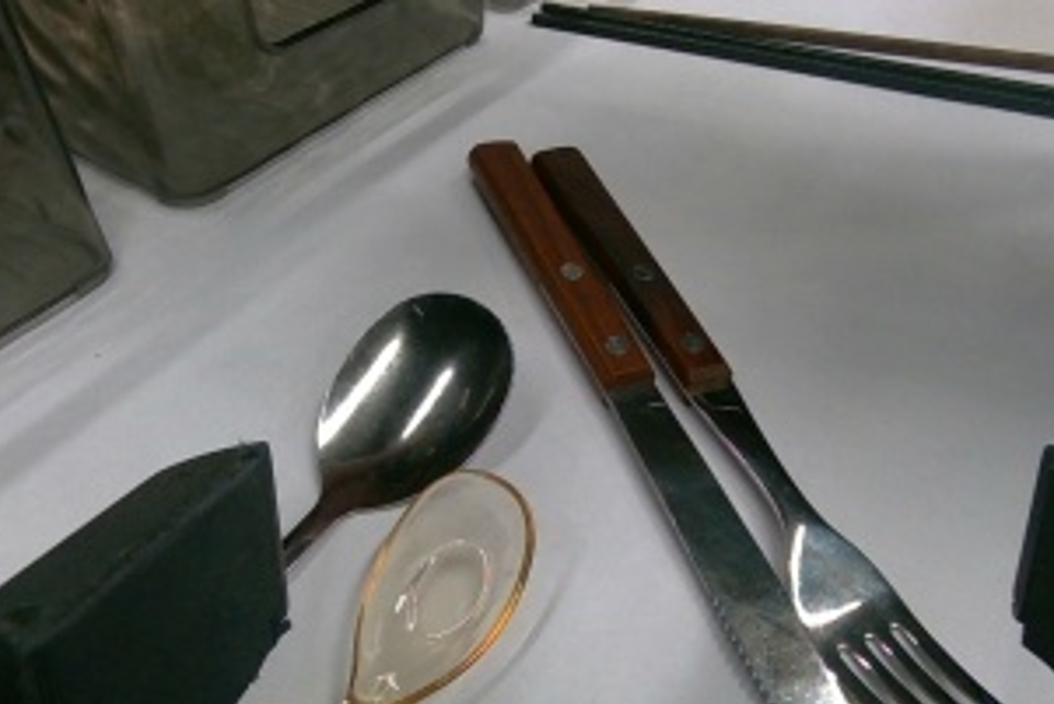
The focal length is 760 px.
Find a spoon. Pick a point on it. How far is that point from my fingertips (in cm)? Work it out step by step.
Where the fingertips would meet: pixel (646, 471), depth ≈ 11.4 cm
Spoon: pixel (418, 390), depth ≈ 16.0 cm
Forward = object depth - fingertip depth = 16.0 - 11.4 = 4.6 cm
Right of the fingertips ≈ -4.4 cm
Down from the fingertips ≈ -1.4 cm
Straight-line distance = √(forward² + right² + down²) = √(4.6² + (-4.4)² + (-1.4)²) = 6.5 cm
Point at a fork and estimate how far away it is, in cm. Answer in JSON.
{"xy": [908, 684], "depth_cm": 14.1}
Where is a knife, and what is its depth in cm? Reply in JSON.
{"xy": [796, 684], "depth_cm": 13.9}
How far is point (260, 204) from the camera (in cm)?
21.2
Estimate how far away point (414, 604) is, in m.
0.143
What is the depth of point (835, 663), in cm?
14.3
